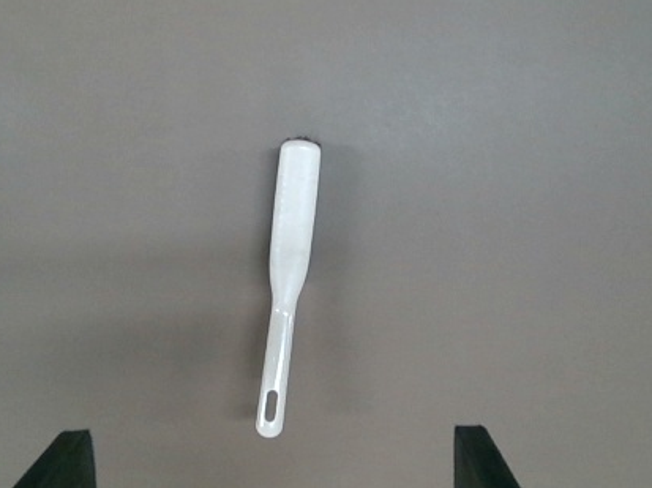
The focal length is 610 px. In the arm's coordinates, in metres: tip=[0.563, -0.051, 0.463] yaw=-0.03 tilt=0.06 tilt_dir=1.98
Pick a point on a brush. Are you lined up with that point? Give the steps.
Brush: pixel (288, 255)
Spot straight below the gripper: (310, 249)
Offset right in the picture ≈ -0.021 m
Offset up in the picture ≈ -0.004 m
Picture right, in the arm's axes = (cos(yaw), sin(yaw)) = (cos(-0.03), sin(-0.03)) = (1.000, -0.030)
Picture up, in the arm's axes = (-sin(yaw), cos(yaw)) = (0.030, 1.000)
Move = offset right * picture right + offset up * picture up = -0.021 * (1.000, -0.030) + (-0.004) * (0.030, 1.000) = (-0.021, -0.003) m
Goal = tip + move = (0.563, -0.051) + (-0.021, -0.003) = (0.542, -0.054) m
Distance to move = sqrt((-0.021)^2 + (-0.003)^2) = 0.021 m
Lined up (within 0.02 m)? 0.021 >= 0.02, so no
